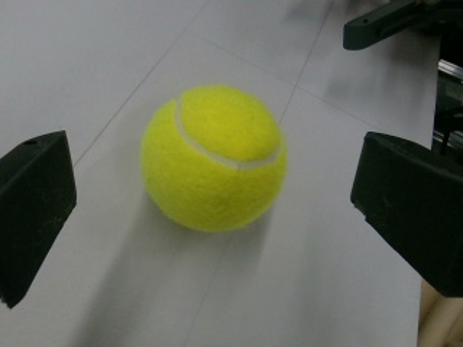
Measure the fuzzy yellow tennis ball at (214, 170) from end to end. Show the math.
Real size: about 6.1 cm
Opposite edges: (214, 86), (214, 230)
Size in the image = 230 - 86 = 144 px
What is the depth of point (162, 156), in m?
0.124
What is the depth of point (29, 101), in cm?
18.0
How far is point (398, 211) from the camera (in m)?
0.079
